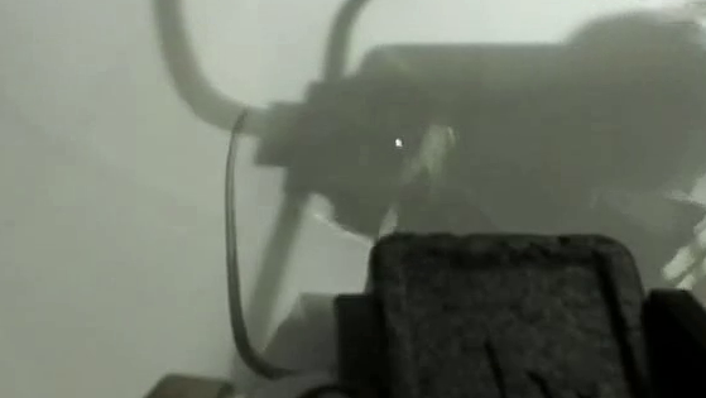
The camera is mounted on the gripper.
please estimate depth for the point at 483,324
roughly 15.8 cm
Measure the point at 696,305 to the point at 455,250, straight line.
roughly 4.3 cm
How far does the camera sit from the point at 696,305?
roughly 15.6 cm
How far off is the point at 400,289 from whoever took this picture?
roughly 16.1 cm
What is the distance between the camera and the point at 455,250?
roughly 16.9 cm
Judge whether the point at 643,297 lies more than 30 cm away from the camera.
no
